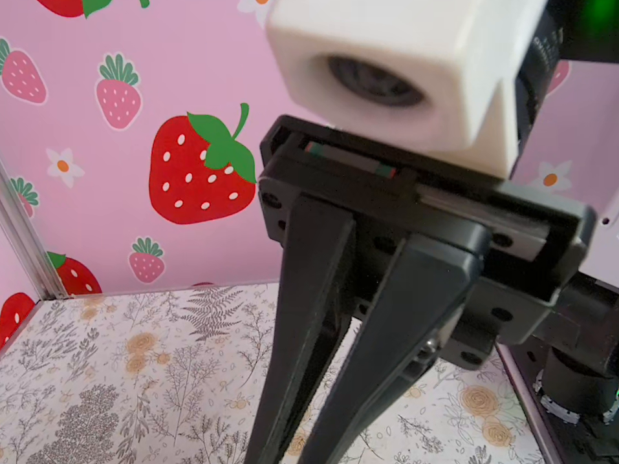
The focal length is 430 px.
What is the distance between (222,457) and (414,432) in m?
0.207

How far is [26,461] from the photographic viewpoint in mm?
454

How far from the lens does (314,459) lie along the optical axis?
0.113 m

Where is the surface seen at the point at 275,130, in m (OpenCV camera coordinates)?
(-0.013, -0.031, 0.153)

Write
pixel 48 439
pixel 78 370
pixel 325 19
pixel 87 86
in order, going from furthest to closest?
pixel 87 86, pixel 78 370, pixel 48 439, pixel 325 19

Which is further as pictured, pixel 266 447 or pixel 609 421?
pixel 609 421

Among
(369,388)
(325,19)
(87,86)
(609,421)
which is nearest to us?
(325,19)

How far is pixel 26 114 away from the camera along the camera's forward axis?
2.111 ft

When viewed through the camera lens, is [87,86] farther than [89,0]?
Yes

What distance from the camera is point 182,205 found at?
704 millimetres

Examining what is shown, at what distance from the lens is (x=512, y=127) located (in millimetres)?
111

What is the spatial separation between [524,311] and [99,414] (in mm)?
529

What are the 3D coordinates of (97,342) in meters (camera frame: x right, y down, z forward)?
(-0.324, 0.157, 0.618)

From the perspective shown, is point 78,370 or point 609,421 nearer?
point 609,421

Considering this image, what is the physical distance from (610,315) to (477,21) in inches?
15.54

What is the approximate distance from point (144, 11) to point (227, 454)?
526 millimetres

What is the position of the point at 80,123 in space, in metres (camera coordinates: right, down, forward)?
(-0.350, -0.151, 0.648)

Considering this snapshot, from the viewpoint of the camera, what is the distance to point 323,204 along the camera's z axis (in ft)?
0.435

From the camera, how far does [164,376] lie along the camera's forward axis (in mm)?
547

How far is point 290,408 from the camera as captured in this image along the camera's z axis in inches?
4.70

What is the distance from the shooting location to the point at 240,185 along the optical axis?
0.686 m

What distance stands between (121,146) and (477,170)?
63.9 centimetres

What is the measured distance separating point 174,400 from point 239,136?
0.360 meters
